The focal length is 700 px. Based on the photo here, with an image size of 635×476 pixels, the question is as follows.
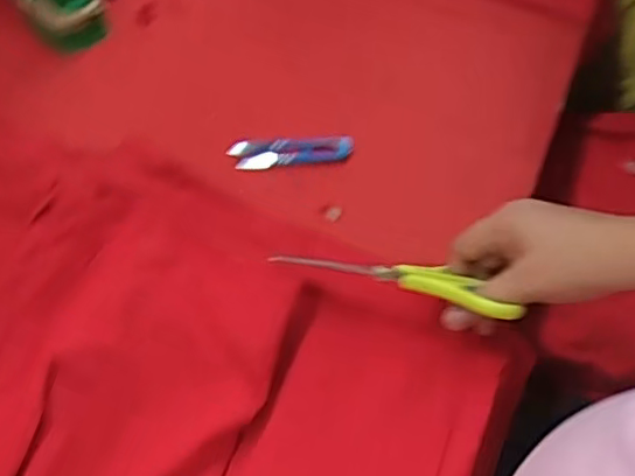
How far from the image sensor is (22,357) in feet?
1.484

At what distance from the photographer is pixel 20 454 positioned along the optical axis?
1.408ft

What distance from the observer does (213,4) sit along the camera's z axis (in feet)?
2.439

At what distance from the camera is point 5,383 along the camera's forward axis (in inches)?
17.45

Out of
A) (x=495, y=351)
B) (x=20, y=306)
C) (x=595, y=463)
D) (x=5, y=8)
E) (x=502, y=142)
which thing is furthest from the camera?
(x=502, y=142)

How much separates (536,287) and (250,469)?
0.739 feet

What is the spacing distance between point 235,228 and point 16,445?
21.2cm

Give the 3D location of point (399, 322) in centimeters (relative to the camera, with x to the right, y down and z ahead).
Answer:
(6.3, 6.4, 53.3)

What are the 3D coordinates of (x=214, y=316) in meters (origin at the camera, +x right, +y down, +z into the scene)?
(-0.071, 0.054, 0.483)

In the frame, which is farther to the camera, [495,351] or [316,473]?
[495,351]

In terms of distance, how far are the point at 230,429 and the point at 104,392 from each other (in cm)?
8.6

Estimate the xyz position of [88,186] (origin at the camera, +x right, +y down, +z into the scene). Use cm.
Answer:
(-17.1, -3.9, 52.0)

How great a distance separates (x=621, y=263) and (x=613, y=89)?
653 mm

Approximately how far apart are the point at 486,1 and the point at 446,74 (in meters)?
0.087

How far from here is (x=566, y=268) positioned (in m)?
0.455

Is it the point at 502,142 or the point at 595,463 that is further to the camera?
the point at 502,142

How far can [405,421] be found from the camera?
499mm

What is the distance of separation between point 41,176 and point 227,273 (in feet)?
0.514

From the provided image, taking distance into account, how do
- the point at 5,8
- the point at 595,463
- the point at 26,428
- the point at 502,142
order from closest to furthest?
1. the point at 595,463
2. the point at 26,428
3. the point at 5,8
4. the point at 502,142

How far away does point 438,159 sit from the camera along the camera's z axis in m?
0.731

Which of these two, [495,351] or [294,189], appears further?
[294,189]

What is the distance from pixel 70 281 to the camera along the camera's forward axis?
483 millimetres

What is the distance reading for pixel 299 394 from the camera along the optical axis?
495mm
